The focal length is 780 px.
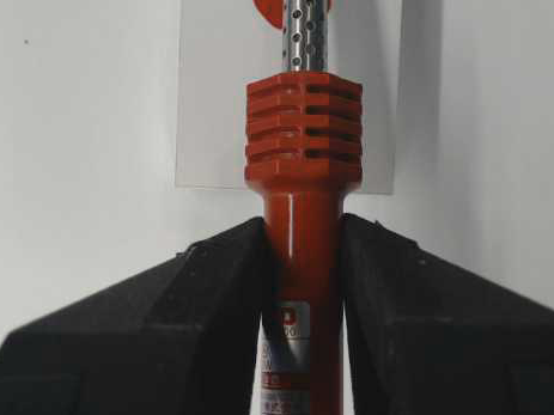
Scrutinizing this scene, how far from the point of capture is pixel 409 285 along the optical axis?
101mm

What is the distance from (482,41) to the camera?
0.22 meters

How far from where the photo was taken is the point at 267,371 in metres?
0.15

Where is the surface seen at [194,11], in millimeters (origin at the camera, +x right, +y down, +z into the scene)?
(-21, -49, 195)

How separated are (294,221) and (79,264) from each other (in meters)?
0.09

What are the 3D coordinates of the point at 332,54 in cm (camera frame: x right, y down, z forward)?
(1.4, -3.9, 19.7)

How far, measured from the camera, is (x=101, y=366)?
0.08 m

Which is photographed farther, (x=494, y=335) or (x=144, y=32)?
(x=144, y=32)

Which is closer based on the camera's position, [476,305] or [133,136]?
[476,305]

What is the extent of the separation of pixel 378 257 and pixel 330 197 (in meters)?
0.04

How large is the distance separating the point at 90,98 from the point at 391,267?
12.8 centimetres

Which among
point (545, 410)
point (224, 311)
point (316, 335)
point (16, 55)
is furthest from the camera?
point (16, 55)

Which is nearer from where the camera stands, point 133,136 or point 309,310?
point 309,310

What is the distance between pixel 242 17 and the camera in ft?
0.64

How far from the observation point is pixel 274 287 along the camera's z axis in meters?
0.15

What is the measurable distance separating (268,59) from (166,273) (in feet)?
0.32

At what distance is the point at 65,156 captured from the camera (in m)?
0.21

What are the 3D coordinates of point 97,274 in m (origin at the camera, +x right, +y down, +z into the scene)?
(-0.049, 0.018, 0.214)

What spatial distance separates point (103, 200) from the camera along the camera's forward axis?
214mm

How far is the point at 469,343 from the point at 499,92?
0.494 ft

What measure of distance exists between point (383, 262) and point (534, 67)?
0.13 m

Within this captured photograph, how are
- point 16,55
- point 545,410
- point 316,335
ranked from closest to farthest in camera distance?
point 545,410 → point 316,335 → point 16,55

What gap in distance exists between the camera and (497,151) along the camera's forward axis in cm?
21.7
